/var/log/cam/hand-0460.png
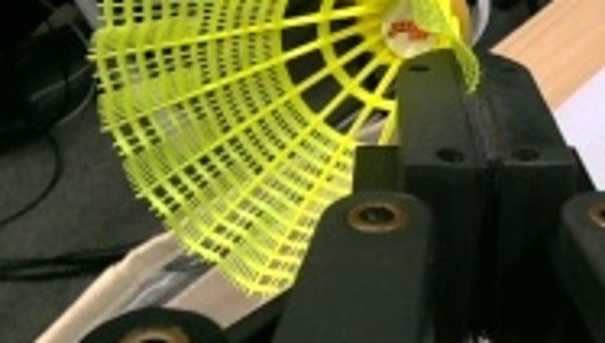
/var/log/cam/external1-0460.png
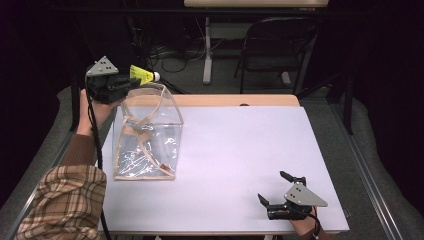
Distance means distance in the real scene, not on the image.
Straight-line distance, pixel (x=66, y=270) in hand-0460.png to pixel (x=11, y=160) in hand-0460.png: 40 cm.
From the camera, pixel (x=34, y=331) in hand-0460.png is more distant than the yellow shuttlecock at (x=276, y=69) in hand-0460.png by 120 cm.
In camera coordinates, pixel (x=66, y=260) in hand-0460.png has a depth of 144 cm.
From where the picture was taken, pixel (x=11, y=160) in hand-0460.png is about 170 cm away.
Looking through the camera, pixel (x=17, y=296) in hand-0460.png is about 143 cm away.
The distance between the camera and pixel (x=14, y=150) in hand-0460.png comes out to 172 cm.
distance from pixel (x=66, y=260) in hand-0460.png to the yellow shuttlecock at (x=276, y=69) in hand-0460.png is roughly 137 cm
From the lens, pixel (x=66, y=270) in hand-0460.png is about 143 cm away.
